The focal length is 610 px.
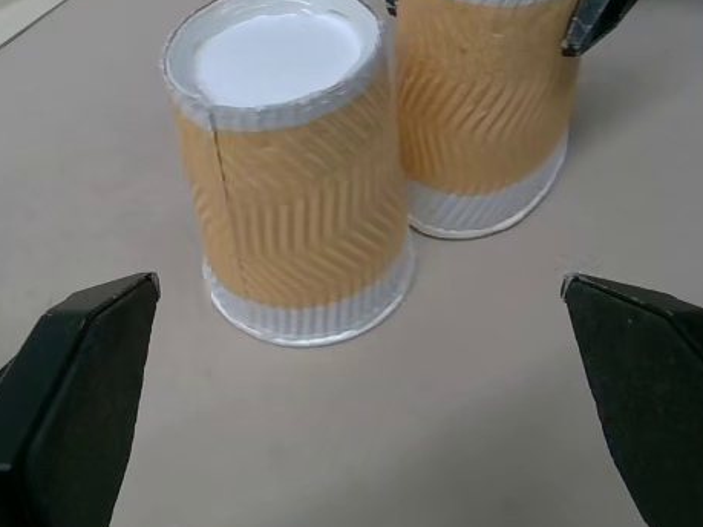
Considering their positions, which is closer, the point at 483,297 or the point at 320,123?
the point at 320,123

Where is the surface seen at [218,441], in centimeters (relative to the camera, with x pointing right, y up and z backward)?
(-4.1, -5.4, -18.4)

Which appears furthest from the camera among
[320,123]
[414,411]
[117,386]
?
[414,411]

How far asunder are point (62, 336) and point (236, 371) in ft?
0.43

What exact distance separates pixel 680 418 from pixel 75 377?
72mm

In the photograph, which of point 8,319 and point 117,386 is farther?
point 8,319

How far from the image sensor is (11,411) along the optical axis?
61 millimetres

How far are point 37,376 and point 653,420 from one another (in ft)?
0.25

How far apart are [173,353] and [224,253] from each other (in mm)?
46

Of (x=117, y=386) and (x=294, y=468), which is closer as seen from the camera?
(x=117, y=386)

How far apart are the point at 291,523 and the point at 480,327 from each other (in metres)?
0.08

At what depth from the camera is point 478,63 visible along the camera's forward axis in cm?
17.8

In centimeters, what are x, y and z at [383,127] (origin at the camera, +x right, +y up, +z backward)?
(0.8, 3.6, -16.4)

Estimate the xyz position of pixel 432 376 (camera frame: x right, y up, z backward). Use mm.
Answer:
(25, -35, -192)

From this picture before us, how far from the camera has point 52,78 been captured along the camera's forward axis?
11.65 inches

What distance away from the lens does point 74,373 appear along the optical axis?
2.63 inches

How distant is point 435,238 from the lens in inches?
8.76

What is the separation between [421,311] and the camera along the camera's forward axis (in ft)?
0.67

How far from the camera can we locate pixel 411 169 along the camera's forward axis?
8.49 inches

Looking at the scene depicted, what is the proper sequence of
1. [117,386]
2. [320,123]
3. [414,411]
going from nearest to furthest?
[117,386] → [320,123] → [414,411]

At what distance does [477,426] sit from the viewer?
7.09 inches

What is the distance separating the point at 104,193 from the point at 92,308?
0.608 feet

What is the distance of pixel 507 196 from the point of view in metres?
0.22
